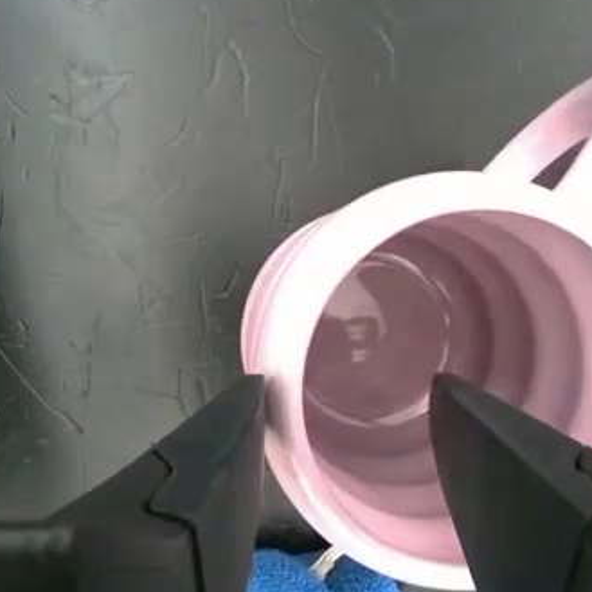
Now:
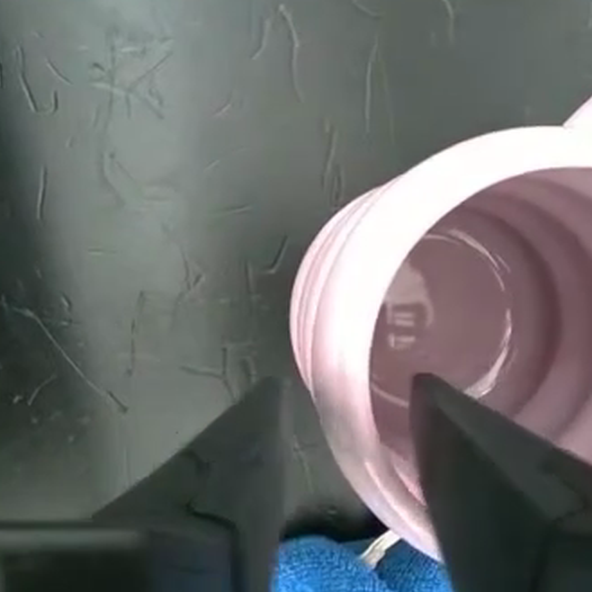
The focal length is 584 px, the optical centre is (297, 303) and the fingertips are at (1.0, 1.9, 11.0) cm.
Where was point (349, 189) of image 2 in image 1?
[298, 216]
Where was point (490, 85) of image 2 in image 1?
[429, 120]
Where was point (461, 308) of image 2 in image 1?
[405, 328]
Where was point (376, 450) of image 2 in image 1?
[315, 467]
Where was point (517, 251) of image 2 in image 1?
[450, 277]
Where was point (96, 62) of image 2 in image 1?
[53, 94]
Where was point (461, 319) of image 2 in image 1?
[405, 338]
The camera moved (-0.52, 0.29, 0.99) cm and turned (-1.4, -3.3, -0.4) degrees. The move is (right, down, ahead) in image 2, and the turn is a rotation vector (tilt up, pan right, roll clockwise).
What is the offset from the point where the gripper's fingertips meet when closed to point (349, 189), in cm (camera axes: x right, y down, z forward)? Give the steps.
Same point in image 1: (298, 216)
Lens distortion: small
With the camera's turn undone = (298, 216) rotated by (1.4, 3.3, 0.4) degrees = (332, 201)
Parallax in x = 332 - 349 = -17 px
Pixels from centre = 332 - 297 = 35 px
Depth = (focal length × move right - pixels from centre × move ahead) / parallax = (584 × (-0.52) - 35 × 0.99) / (-17) = (-303.68 - 34.65) / (-17) = -338.33 / (-17) = 19.9 cm
Right of the camera = (x - centre x) × depth / focal length = (349 - 297) × 19.9 / 584 = 1.8 cm
Down from the camera = (y - centre y) × depth / focal length = (189 - 303) × 19.9 / 584 = -3.9 cm
From the fingertips = (right, down, depth) - fingertips = (1.8, -3.9, 19.9) - (1.0, 1.9, 11.0) = (0.8, -5.8, 8.9) cm
If I closed now, would that point be between the fingertips? no
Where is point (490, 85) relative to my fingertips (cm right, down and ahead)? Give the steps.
Same point in image 1: (429, 120)
Lens distortion: small
With the camera's turn undone = (429, 120) rotated by (1.4, 3.3, 0.4) degrees = (467, 102)
Parallax in x = 467 - 490 = -23 px
Pixels from centre = 467 - 297 = 170 px
Depth = (focal length × move right - pixels from centre × move ahead) / parallax = (584 × (-0.52) - 170 × 0.99) / (-23) = (-303.68 - 168.3) / (-23) = -471.98 / (-23) = 20.5 cm
Right of the camera = (x - centre x) × depth / focal length = (490 - 297) × 20.5 / 584 = 6.8 cm
Down from the camera = (y - centre y) × depth / focal length = (85 - 303) × 20.5 / 584 = -7.7 cm
From the fingertips = (right, down, depth) - fingertips = (6.8, -7.7, 20.5) - (1.0, 1.9, 11.0) = (5.8, -9.6, 9.5) cm
If I closed now, would that point be between the fingertips? no
